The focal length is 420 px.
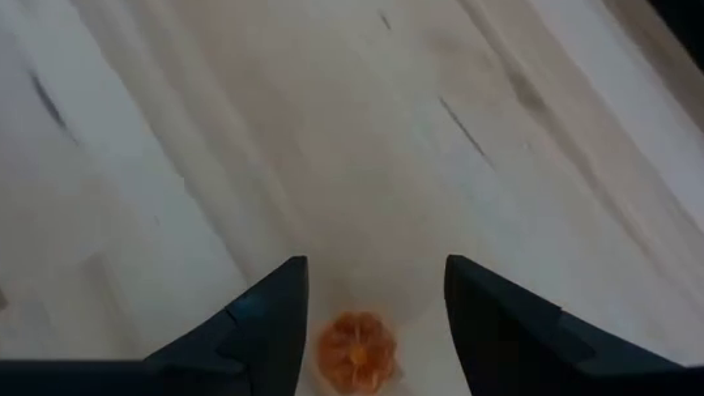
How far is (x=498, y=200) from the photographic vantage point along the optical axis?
143mm

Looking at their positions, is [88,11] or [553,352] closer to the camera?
[553,352]

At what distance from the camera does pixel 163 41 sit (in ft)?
0.445

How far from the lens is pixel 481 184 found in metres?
0.143

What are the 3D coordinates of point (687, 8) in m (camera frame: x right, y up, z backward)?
(0.120, 0.068, -0.157)

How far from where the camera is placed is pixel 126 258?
0.123 metres

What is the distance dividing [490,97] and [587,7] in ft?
0.179

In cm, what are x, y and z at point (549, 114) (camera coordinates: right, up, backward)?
(6.9, 2.9, -15.1)

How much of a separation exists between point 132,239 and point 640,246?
165 millimetres

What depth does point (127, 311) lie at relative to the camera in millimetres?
120

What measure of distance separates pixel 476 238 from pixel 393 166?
35 millimetres

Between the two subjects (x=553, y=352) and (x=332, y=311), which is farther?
(x=332, y=311)

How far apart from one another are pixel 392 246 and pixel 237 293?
5.0 cm

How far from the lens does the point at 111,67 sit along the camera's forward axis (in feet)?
0.432

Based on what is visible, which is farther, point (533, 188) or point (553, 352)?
point (533, 188)

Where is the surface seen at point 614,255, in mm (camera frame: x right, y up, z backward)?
(88, -19, -145)

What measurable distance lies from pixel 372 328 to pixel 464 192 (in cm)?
5.3

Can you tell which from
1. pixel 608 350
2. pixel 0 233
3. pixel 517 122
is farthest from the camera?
pixel 517 122

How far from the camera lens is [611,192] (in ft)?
0.489

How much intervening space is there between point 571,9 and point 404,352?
0.446 feet

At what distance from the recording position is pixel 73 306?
0.118m

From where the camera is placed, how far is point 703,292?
14.7cm

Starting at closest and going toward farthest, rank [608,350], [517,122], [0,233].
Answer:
[608,350] < [0,233] < [517,122]
